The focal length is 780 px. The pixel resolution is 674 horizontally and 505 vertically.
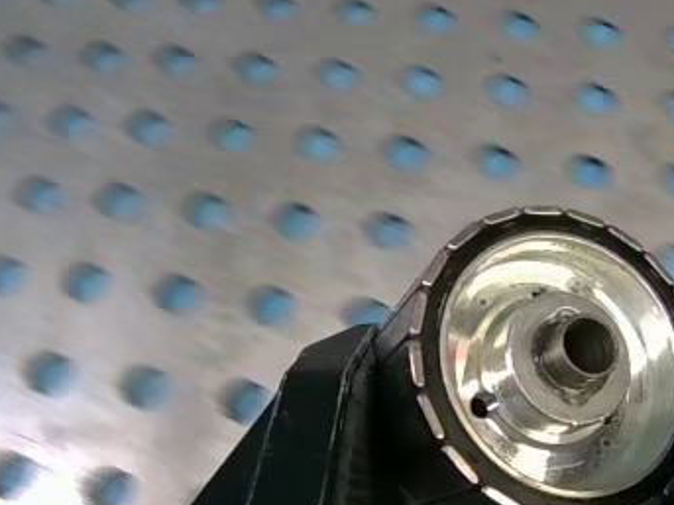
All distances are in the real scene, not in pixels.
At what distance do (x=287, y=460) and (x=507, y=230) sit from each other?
0.040m

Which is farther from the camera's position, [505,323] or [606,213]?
[606,213]

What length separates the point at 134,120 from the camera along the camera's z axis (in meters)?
0.144

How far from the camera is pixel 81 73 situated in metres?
0.151

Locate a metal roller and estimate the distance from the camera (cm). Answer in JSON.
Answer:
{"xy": [543, 366], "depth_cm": 8.5}

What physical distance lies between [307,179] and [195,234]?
2.1cm

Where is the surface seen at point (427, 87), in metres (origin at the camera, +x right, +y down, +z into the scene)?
(0.017, -0.030, 0.140)

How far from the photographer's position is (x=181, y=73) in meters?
0.148

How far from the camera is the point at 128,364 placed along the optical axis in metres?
0.122

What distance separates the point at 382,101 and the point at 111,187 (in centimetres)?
4.9

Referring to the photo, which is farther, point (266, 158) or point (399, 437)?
point (266, 158)

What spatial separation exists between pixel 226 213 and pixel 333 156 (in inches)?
0.81

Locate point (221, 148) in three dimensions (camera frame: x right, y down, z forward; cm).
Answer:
(-2.0, -1.8, 13.9)

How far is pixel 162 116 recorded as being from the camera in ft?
0.472

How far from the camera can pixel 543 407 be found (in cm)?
8.4

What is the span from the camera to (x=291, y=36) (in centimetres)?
15.0

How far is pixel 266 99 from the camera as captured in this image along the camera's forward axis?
0.468ft
